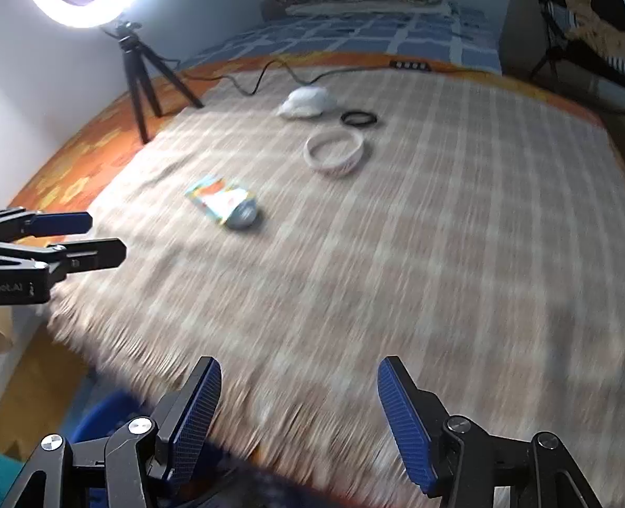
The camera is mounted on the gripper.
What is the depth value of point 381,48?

24.7 inches

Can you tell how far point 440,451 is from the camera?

2.6 inches

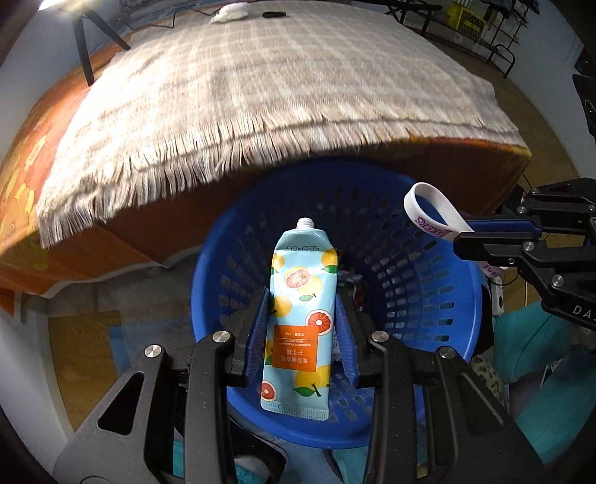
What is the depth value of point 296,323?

4.3 inches

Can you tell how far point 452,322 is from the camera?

7.1 inches

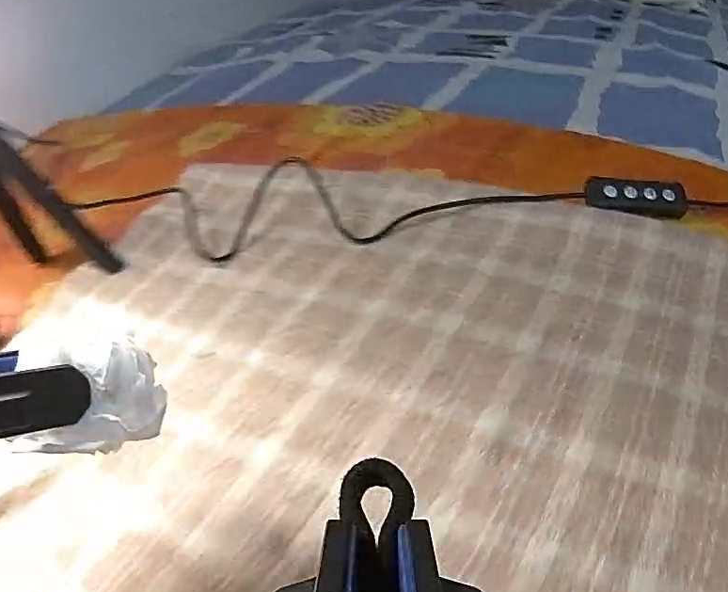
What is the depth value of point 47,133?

30.1 inches

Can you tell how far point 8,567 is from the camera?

8.1 inches

